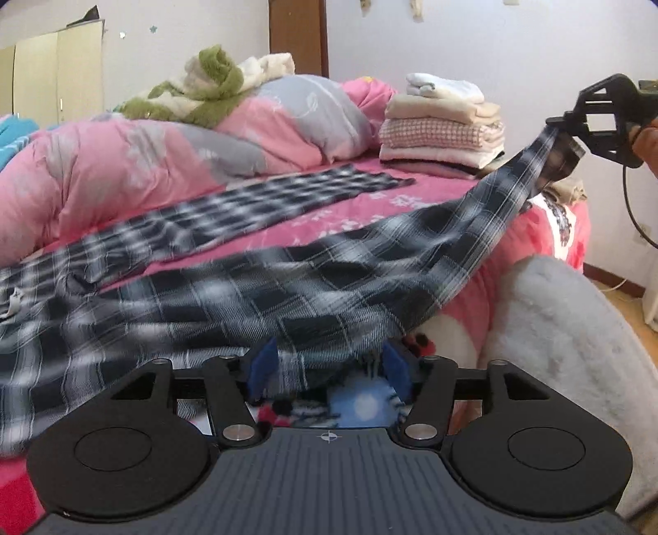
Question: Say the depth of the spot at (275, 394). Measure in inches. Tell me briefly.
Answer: 6.0 in, roughly.

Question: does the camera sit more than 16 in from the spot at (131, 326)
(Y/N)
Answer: N

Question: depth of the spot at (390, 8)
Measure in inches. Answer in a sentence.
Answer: It's roughly 56.7 in from the lens.

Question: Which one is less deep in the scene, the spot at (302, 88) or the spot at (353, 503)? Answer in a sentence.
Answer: It's the spot at (353, 503).

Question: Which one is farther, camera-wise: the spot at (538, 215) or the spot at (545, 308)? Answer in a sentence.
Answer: It would be the spot at (538, 215).

